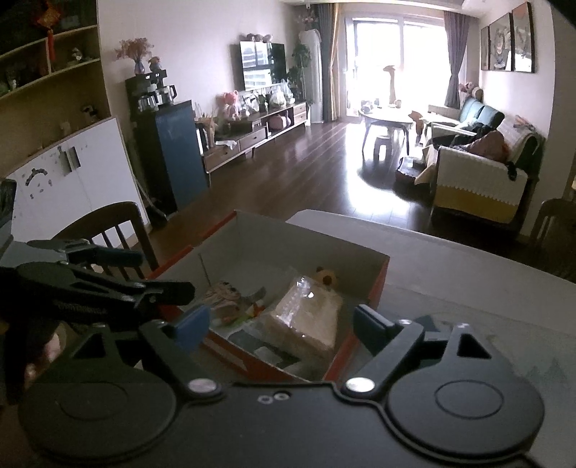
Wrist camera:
Question: camera to the surface at <277, 37> distance pls
Answer: 309 centimetres

Question: Which of these is closer to the viewer: the surface at <351, 350> or the surface at <455, 157>?
Answer: The surface at <351, 350>

Question: Determine the distance from the surface at <332, 253> to the surface at <235, 168>.
Answer: 273 centimetres

Question: Is the surface at <311, 169> or the surface at <330, 120> the nearer one?
Answer: The surface at <311, 169>

Question: depth from camera for the surface at <332, 253>
Answer: 40 centimetres

Question: what is distance of the surface at <235, 168> to the camera
Answer: 291 centimetres

Question: What's the straight distance from the surface at <455, 157> over to the surface at <311, 169>?
Answer: 159 centimetres

